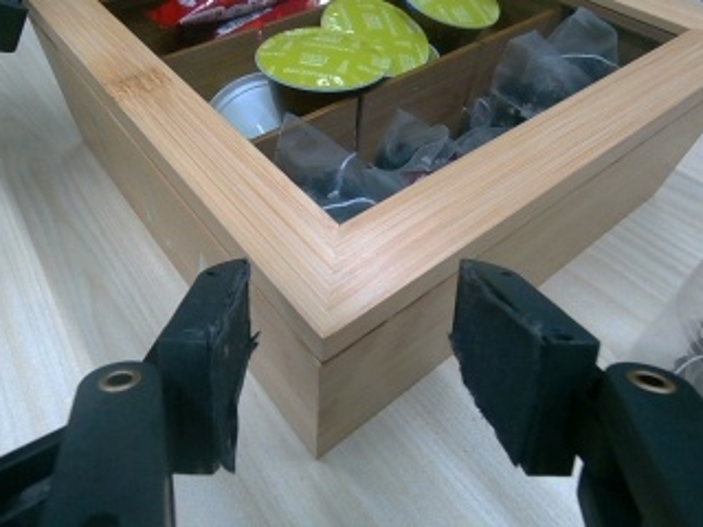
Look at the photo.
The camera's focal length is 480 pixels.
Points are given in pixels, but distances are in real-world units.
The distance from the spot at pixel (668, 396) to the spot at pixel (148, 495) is 65 millimeters.
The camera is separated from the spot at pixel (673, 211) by 264 millimeters.
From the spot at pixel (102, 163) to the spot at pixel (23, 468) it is 229 millimeters.
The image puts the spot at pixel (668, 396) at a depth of 66 millimeters.
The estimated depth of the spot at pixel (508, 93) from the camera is 207 millimeters.
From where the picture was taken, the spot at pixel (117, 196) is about 243 millimeters away.
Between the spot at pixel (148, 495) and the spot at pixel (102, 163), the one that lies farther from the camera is the spot at pixel (102, 163).
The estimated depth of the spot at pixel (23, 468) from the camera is 59 millimeters.
